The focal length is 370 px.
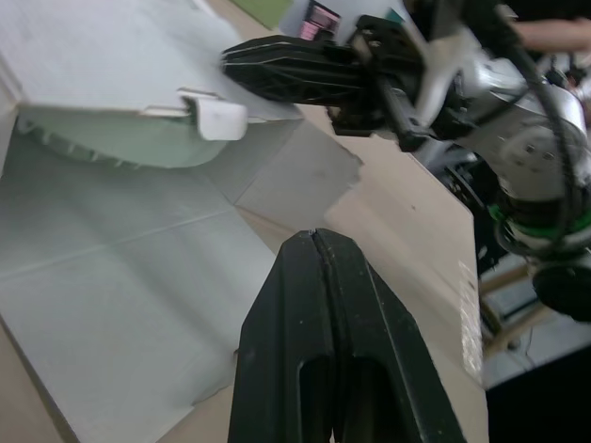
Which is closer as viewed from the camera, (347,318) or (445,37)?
(347,318)

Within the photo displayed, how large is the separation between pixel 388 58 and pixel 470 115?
0.252 ft

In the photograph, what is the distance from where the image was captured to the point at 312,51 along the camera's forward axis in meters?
0.199

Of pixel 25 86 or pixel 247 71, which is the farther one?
pixel 247 71

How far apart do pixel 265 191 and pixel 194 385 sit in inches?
5.26

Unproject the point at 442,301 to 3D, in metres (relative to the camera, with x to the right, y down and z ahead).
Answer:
(0.149, 0.081, 0.371)

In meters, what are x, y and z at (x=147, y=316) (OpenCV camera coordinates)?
(-0.065, 0.042, 0.161)

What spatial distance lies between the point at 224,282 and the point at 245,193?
72 mm

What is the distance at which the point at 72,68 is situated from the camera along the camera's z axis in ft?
0.354

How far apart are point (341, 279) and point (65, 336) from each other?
12.0 cm

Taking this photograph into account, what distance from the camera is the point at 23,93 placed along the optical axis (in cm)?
9.2

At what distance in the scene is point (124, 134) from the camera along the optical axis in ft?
0.424

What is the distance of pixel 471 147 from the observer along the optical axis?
0.261 m

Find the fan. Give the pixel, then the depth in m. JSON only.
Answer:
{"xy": [96, 142], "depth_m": 0.126}

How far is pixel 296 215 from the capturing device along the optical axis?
0.272 m

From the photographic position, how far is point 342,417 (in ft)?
0.201

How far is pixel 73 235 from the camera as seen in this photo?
0.164 meters

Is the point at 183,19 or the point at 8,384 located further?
the point at 183,19
